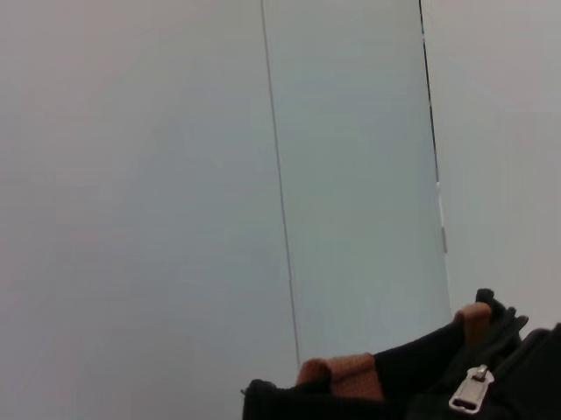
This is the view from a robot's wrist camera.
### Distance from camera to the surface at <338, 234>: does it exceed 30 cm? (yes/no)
Yes

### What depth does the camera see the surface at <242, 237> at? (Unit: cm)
The surface at <242, 237> has a depth from the camera of 59.6 cm.

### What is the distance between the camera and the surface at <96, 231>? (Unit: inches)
The depth of the surface at <96, 231> is 19.2 in.

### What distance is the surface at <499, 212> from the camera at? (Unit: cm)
Seen from the camera, the surface at <499, 212> lies at a depth of 81.9 cm.

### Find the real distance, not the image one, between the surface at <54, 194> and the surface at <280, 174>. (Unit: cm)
Taking depth into account, the surface at <54, 194> and the surface at <280, 174> are 26.3 cm apart.

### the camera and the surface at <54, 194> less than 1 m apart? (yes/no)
Yes

